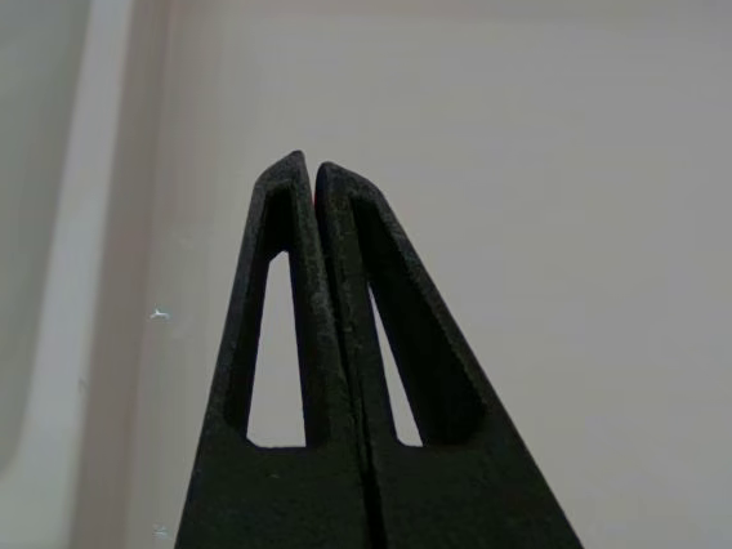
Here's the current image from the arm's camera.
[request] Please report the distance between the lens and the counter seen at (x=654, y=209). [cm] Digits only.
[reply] 31.9
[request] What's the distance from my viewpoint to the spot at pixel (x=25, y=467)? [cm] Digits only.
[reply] 20.0
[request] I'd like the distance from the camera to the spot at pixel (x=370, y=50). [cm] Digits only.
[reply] 33.9
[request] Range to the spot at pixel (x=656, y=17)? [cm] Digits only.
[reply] 36.4
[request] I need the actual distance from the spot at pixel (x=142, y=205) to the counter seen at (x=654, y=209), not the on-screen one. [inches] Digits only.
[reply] 7.4
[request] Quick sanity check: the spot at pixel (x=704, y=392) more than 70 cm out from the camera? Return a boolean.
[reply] False
